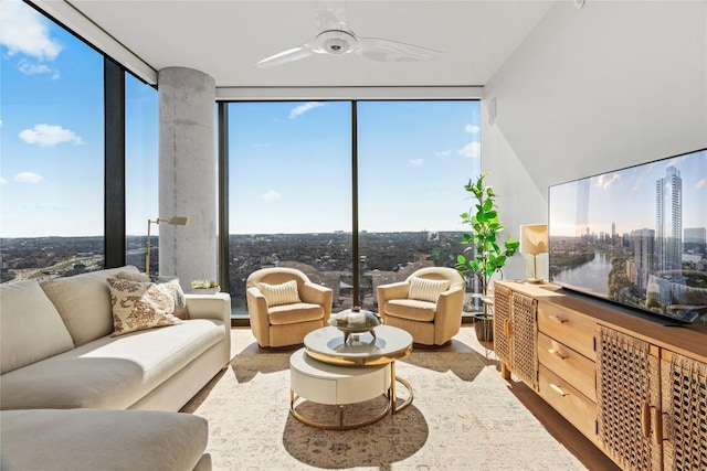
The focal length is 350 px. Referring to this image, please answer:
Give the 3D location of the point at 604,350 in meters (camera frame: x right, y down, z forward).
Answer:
(1.23, 0.56, 1.74)

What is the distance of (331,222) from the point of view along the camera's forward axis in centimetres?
481

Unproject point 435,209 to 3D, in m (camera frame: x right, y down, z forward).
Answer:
(1.11, -0.36, 4.78)

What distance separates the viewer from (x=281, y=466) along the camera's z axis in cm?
191

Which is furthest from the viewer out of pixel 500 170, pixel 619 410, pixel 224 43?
pixel 500 170

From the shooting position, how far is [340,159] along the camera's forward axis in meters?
4.80

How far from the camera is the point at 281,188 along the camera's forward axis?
4801mm

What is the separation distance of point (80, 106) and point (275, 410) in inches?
126

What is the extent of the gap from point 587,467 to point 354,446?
1.26 metres

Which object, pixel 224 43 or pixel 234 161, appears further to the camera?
pixel 234 161

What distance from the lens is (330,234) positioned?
4.82 metres

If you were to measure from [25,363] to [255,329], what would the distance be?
189 cm

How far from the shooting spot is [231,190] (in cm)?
481

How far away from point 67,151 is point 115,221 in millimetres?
770

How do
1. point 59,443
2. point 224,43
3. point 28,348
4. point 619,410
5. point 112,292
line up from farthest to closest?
point 224,43 → point 112,292 → point 28,348 → point 619,410 → point 59,443

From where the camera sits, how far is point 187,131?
4109 millimetres

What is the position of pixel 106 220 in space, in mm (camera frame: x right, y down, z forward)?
(-2437, -153, 3488)

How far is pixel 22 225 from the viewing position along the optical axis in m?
2.76

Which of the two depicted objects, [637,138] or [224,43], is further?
[224,43]

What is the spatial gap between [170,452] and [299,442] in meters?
1.15

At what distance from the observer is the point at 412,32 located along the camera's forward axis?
11.2 ft

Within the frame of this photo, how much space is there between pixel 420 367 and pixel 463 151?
2.97m

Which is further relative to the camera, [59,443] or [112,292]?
[112,292]
